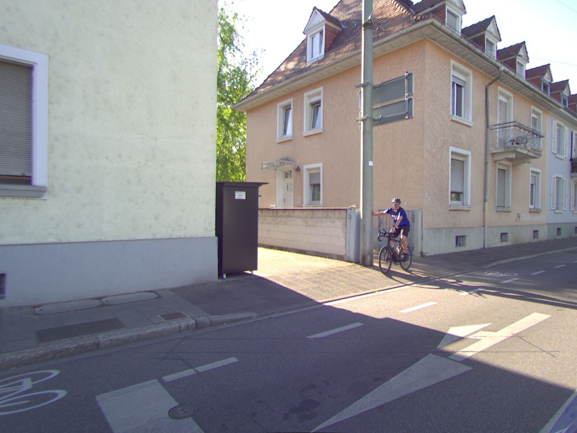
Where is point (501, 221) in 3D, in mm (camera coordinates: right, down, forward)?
(9580, 199, 15688)

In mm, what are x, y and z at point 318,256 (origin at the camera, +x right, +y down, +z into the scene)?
(895, 1139, 10617)

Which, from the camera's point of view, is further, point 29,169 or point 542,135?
point 542,135

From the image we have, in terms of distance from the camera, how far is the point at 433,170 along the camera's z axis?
12.2 m

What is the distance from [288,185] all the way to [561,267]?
1193 centimetres

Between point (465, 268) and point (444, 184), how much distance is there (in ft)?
12.6

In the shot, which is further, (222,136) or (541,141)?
(222,136)

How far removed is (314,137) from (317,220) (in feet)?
20.9

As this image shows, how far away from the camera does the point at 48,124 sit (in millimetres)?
5602

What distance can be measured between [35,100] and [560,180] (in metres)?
26.0

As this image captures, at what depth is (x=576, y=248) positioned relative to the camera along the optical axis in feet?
51.1

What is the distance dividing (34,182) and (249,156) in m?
15.6

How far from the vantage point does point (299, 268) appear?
858 centimetres

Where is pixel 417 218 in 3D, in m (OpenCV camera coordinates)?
(4.34, 0.08, 11.85)

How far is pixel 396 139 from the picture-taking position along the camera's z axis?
41.9 feet

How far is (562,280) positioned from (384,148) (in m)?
6.97

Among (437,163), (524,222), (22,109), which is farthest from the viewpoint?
(524,222)

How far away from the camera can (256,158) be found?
20.2 metres

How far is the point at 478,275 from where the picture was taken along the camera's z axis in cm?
873

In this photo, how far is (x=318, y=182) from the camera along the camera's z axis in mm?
16484

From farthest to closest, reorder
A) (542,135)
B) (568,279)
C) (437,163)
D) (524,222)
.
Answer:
(542,135) → (524,222) → (437,163) → (568,279)

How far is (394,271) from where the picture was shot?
29.3 feet

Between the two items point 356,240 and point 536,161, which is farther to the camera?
point 536,161
